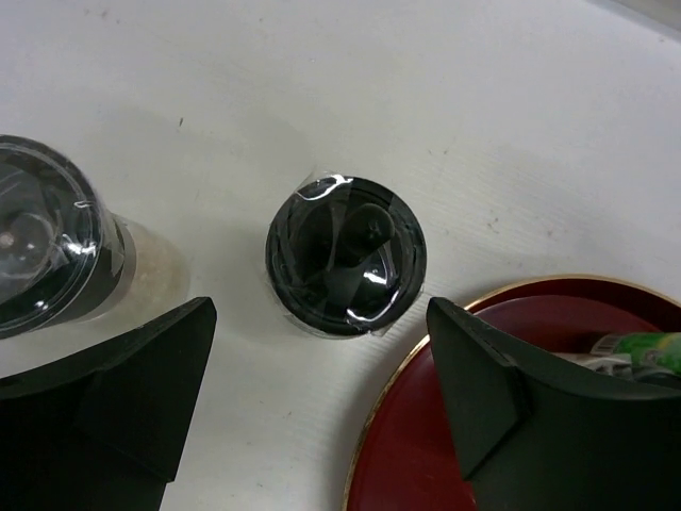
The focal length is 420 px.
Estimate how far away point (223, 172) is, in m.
0.27
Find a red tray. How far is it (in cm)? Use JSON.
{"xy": [405, 467], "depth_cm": 24.6}
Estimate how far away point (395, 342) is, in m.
0.26
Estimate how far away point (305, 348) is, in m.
0.25
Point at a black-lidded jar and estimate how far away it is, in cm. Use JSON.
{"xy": [346, 244], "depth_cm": 12.8}
